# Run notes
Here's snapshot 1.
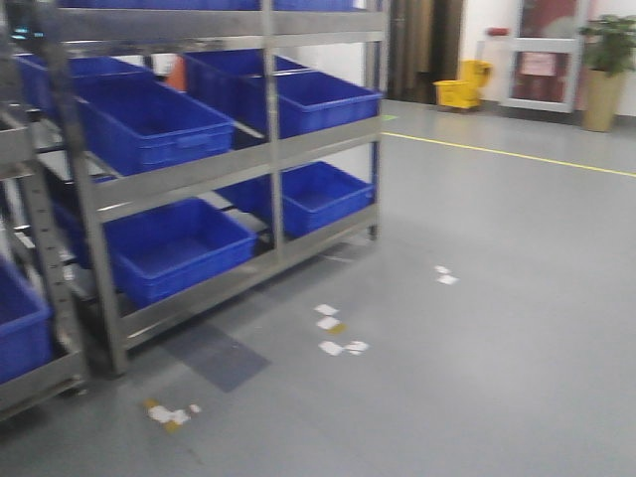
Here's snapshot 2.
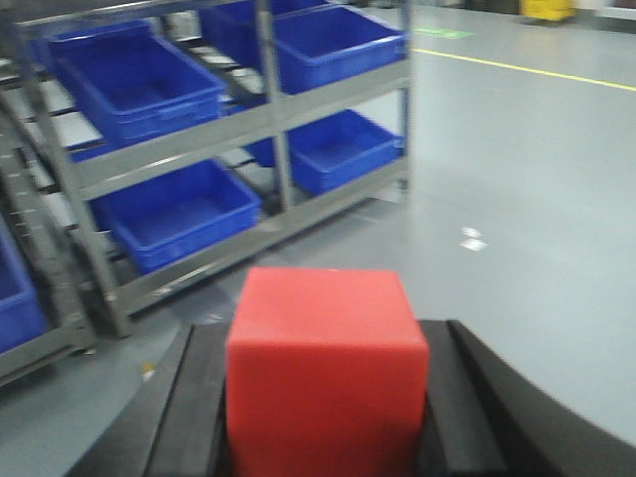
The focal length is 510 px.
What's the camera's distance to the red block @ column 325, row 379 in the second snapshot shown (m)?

0.08

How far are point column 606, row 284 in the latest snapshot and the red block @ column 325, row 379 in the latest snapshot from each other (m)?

1.78

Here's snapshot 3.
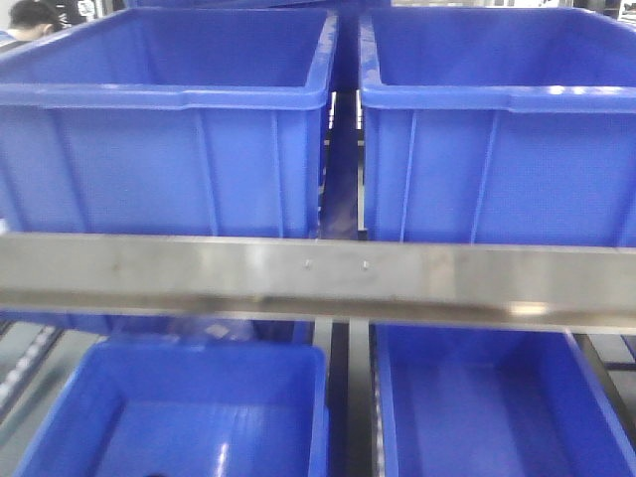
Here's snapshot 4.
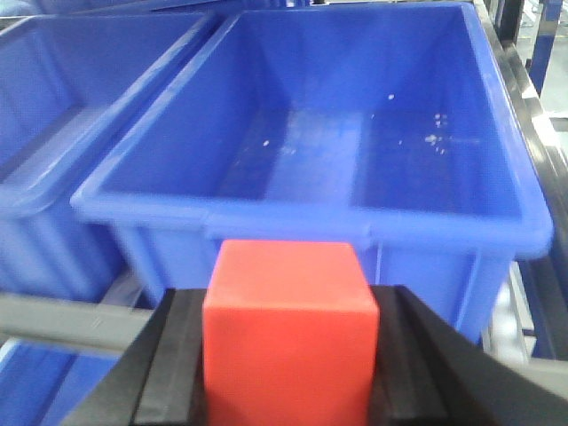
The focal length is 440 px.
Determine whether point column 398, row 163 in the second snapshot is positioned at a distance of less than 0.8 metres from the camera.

No

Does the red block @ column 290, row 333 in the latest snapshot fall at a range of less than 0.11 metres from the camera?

Yes

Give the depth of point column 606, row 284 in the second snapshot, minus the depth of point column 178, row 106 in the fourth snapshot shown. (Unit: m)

1.11

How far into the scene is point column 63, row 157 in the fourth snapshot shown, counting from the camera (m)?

0.42

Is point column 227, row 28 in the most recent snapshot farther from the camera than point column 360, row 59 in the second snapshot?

No

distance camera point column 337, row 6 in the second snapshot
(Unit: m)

1.89

